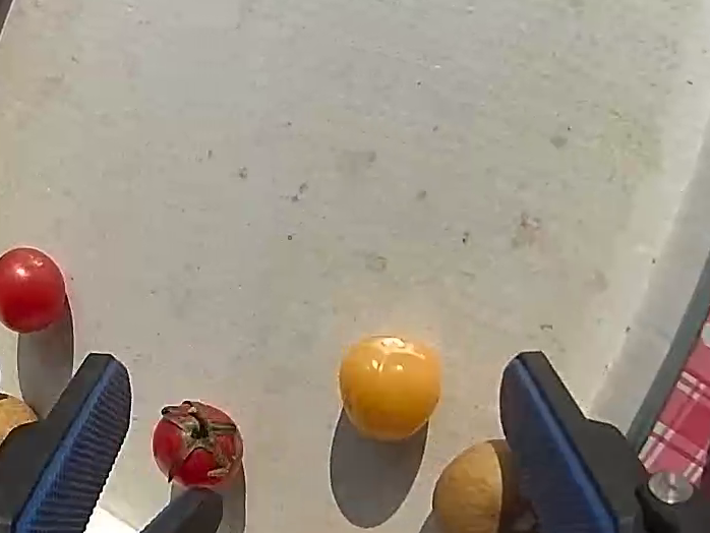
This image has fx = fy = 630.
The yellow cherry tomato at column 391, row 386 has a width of 2.2 centimetres.
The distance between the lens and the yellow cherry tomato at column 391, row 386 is 12.2 centimetres.
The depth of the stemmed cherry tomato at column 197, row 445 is 13.2 centimetres.
